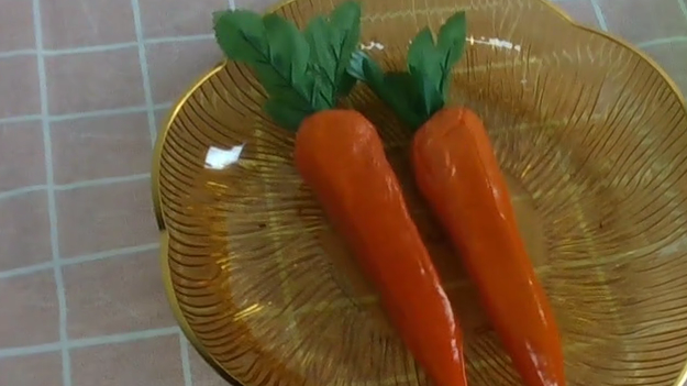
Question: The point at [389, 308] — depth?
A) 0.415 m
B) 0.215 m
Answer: A) 0.415 m

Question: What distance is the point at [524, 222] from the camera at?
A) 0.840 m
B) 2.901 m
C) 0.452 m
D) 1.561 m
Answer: C) 0.452 m

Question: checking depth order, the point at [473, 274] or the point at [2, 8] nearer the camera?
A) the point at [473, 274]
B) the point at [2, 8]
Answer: A) the point at [473, 274]

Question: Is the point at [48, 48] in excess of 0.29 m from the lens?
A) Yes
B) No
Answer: A) Yes

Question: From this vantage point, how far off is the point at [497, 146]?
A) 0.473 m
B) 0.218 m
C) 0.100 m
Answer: A) 0.473 m

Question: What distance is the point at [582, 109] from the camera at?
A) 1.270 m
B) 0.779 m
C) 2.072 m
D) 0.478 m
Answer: D) 0.478 m

